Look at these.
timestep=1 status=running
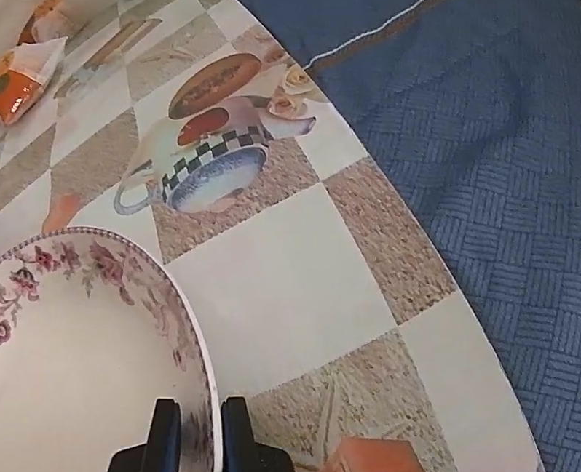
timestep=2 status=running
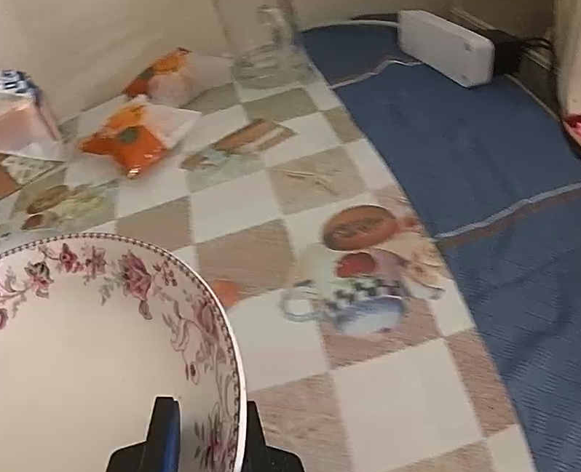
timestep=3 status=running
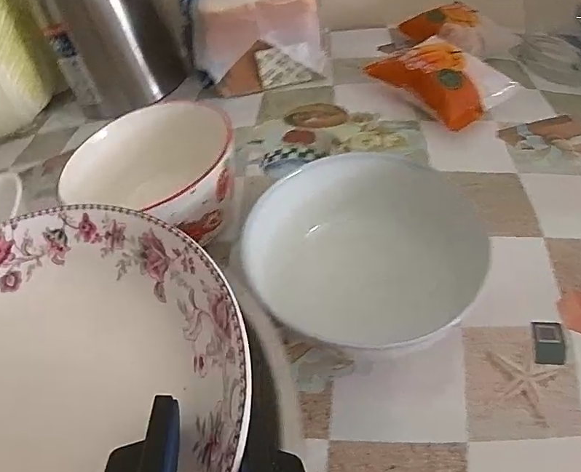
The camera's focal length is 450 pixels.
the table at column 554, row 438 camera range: 6.8 inches
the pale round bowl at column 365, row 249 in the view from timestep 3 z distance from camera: 9.2 inches
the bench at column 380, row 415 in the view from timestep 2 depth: 8.3 inches
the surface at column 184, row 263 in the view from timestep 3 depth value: 5.7 inches
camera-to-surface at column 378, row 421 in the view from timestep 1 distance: 4.2 inches
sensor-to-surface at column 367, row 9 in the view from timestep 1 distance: 8.1 inches
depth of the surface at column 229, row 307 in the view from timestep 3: 4.9 inches
